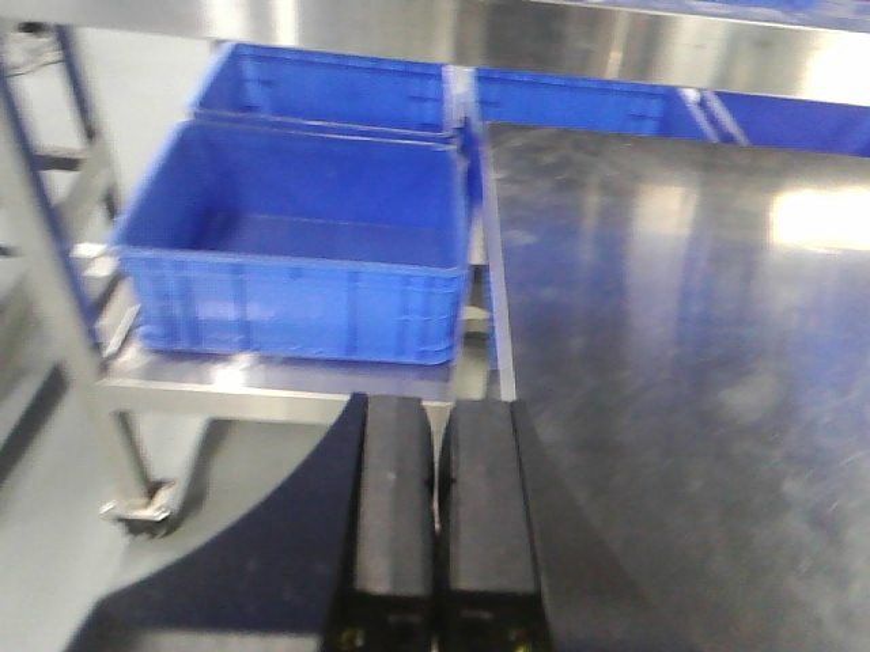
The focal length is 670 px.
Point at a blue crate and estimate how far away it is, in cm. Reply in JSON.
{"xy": [282, 243], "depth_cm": 106.2}
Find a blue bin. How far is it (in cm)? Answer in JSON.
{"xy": [526, 98], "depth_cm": 120.5}
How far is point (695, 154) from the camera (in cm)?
58.3
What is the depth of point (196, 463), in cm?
111.7
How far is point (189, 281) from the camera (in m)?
0.80
